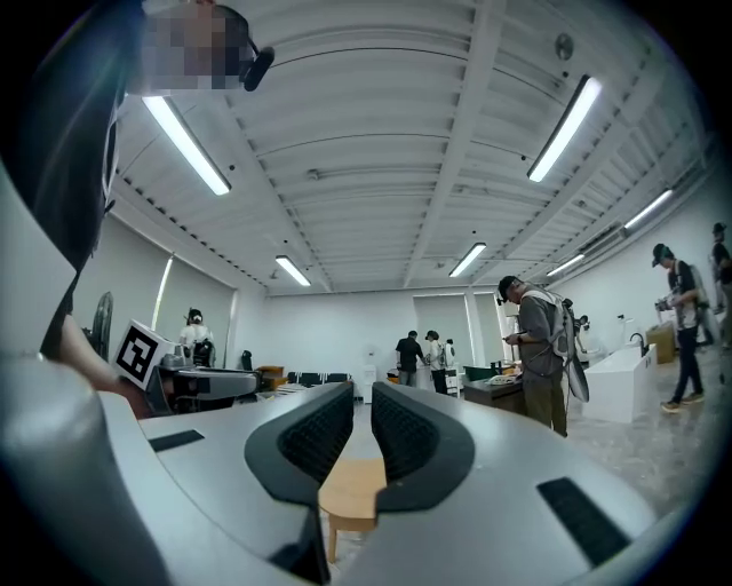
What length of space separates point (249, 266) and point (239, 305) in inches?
36.74

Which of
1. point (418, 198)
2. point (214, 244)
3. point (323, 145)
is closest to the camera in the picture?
point (323, 145)

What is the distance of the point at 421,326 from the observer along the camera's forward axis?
416.7cm

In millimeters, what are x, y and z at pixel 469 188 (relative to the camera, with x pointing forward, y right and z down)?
(1674, 1271, -1297)

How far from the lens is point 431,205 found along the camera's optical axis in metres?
1.909

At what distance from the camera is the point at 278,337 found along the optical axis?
4087mm

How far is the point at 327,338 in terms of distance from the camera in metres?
4.043

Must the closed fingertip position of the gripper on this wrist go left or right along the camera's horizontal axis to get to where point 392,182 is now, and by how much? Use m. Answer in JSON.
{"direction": "right", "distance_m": 0.333}

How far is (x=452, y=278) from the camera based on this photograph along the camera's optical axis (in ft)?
13.923

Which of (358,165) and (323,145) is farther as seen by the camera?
(358,165)

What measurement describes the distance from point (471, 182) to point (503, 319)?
4.189 meters

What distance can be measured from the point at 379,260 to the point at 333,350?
2315 millimetres

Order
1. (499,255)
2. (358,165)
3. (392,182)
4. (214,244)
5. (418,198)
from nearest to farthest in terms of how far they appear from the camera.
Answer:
(358,165), (392,182), (418,198), (214,244), (499,255)

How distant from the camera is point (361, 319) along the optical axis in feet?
13.620

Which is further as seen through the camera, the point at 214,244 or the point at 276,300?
the point at 276,300

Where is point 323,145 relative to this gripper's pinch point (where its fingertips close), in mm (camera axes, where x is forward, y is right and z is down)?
(1148, -357, -1423)

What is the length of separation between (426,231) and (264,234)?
94.89 inches

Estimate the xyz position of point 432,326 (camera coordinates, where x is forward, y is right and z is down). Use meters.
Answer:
(4.166, 1.766, 0.765)

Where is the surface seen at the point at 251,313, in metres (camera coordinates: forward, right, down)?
(3.764, -2.724, 0.398)

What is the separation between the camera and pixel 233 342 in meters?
3.149

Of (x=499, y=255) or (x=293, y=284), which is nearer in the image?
(x=499, y=255)

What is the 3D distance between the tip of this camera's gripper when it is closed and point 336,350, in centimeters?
406.6

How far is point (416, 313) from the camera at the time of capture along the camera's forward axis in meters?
4.285

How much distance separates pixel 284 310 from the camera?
169.92 inches

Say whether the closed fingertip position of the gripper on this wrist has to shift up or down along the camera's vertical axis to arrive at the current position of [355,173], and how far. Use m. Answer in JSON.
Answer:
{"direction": "up", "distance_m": 1.333}

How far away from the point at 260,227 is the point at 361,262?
1.943 m

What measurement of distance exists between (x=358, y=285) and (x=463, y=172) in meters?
3.281
